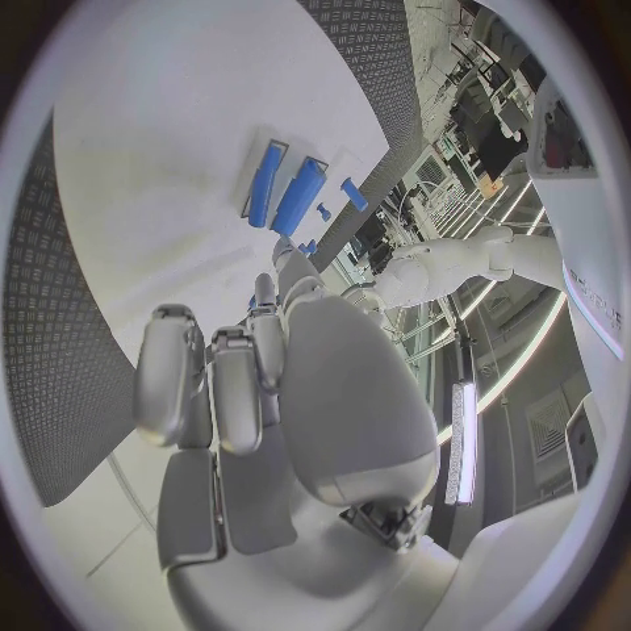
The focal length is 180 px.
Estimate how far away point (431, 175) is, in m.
1.666
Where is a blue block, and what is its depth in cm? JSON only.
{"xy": [303, 189], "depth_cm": 13.7}
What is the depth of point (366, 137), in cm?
18.0
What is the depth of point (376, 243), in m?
1.673
